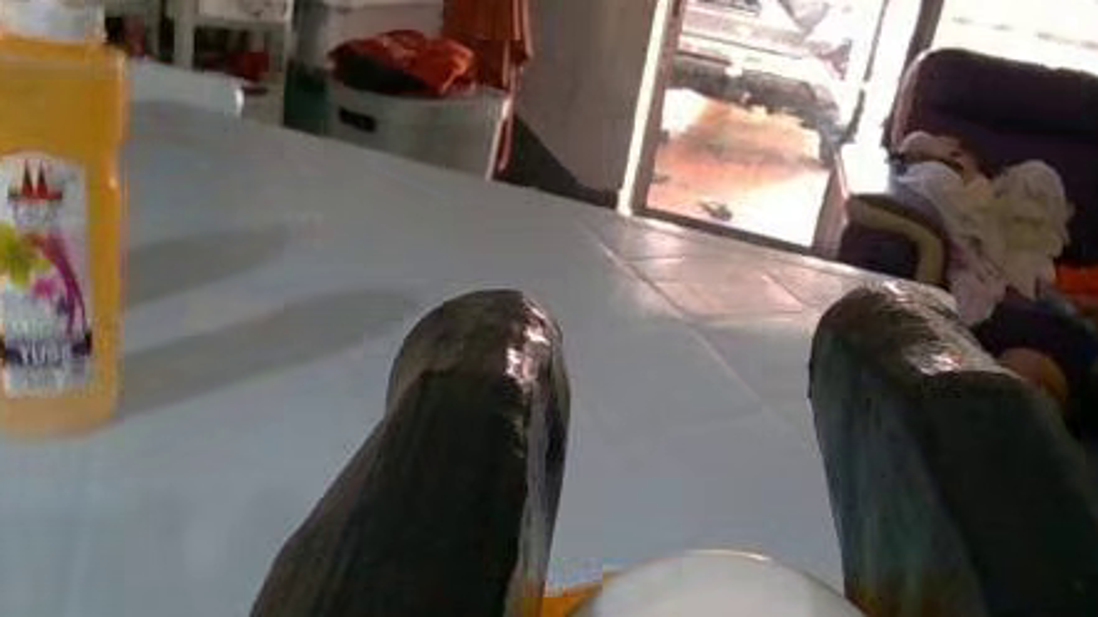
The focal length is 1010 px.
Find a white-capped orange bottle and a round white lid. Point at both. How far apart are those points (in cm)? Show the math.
White-capped orange bottle: pixel (46, 85), depth ~ 34.9 cm
Round white lid: pixel (23, 16), depth ~ 34.7 cm
Gap in the image plane ~ 2.5 cm
Depth gap = 34.9 - 34.7 = 0.2 cm
Distance = sqrt(gap in the image plane**2 + depth gap**2) = sqrt(2.5**2 + 0.2**2) = 2.5 cm
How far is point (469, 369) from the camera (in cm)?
7.5
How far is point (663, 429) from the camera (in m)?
0.488
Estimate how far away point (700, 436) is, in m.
0.485
